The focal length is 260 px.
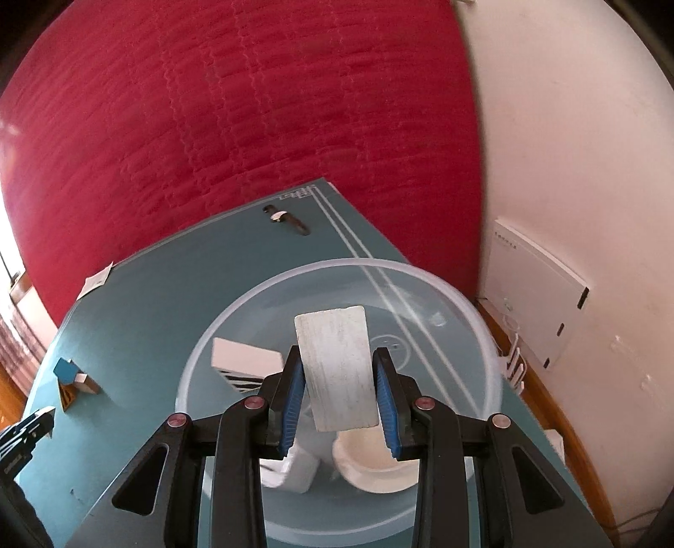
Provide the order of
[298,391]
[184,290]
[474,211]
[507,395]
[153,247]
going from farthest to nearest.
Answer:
1. [474,211]
2. [153,247]
3. [184,290]
4. [507,395]
5. [298,391]

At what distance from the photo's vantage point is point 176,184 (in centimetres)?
51.0

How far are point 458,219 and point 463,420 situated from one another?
2.564 feet

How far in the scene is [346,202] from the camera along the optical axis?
43.7cm

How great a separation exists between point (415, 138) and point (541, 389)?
0.862 m

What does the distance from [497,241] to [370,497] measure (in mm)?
832

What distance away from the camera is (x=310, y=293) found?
9.57 inches

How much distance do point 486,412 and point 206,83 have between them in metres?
0.703

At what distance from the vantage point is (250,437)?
0.062 metres

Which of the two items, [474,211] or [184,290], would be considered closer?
[184,290]

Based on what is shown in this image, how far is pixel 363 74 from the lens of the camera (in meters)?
0.456

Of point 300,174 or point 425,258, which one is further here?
point 425,258

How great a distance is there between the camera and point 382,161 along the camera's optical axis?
0.590 m

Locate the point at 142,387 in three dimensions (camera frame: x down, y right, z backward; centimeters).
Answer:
(10.8, -21.0, -20.6)

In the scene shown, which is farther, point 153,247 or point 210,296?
point 153,247

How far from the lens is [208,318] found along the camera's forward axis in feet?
0.900

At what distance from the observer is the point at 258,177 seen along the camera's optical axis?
0.554 metres

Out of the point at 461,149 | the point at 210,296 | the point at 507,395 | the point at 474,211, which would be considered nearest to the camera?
the point at 507,395

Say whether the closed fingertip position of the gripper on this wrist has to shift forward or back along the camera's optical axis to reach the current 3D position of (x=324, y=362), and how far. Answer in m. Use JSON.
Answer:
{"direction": "back", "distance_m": 0.019}

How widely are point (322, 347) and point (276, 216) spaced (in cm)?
37.8

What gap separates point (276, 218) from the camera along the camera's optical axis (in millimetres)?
434

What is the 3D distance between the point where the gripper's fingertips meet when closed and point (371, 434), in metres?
0.051

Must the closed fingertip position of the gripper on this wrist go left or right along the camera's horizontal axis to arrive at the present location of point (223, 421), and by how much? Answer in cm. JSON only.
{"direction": "left", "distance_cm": 3.5}

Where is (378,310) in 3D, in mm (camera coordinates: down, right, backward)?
(21, 36, -229)

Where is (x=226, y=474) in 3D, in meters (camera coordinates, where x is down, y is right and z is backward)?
(0.045, -0.027, -0.047)

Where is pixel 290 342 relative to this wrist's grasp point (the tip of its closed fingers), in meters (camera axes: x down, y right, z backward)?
(0.012, -0.042, -0.092)

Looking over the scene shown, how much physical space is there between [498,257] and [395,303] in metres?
0.716
